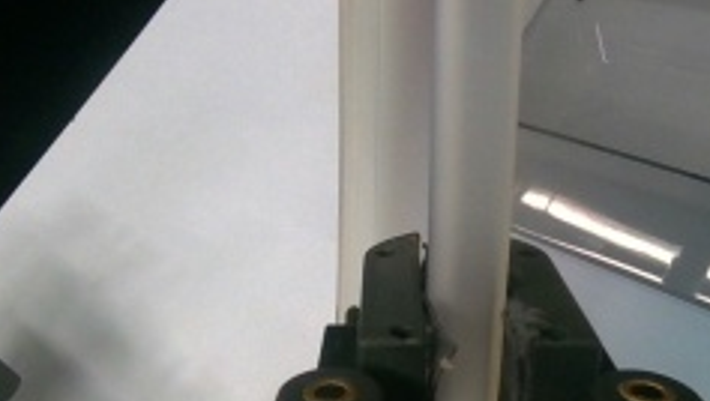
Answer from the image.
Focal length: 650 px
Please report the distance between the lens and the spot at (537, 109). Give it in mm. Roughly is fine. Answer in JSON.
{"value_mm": 315}
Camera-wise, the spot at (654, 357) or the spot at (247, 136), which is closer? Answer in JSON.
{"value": "spot at (654, 357)"}
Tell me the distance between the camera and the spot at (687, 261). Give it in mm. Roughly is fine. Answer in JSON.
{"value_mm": 249}
